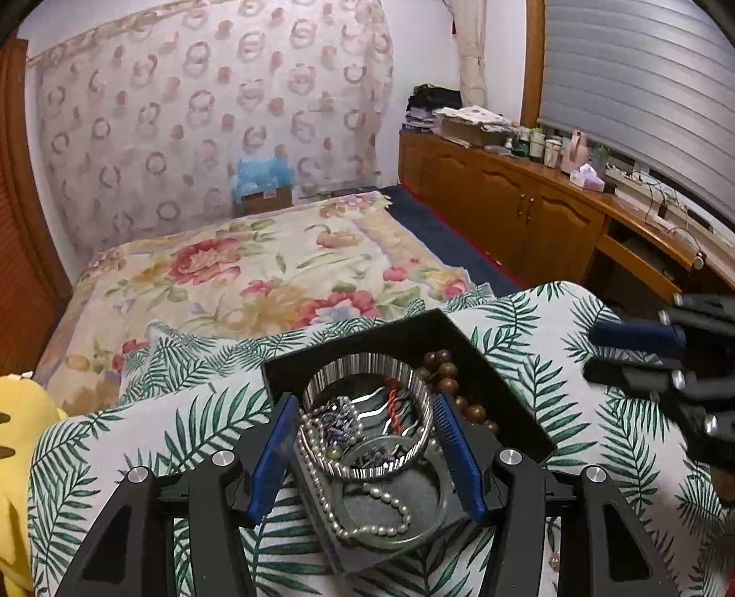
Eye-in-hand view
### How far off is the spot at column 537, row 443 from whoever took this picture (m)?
0.136 metres

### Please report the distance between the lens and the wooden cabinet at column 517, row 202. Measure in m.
1.287 metres

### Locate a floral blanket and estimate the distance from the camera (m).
column 269, row 267, 0.889 metres

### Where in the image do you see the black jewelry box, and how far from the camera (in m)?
column 457, row 336, 0.196 metres

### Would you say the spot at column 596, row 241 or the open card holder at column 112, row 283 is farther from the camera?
not in view

